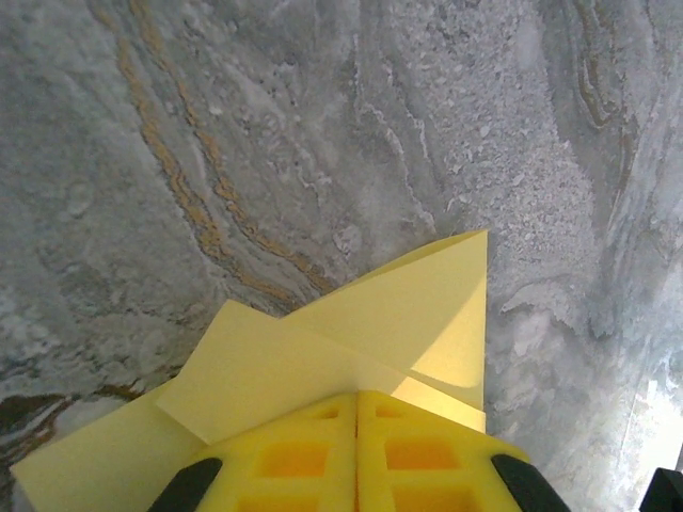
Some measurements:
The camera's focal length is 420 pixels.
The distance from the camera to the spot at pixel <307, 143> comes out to 3 inches.
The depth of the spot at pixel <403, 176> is 3 inches.
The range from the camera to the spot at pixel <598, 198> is 6 inches.
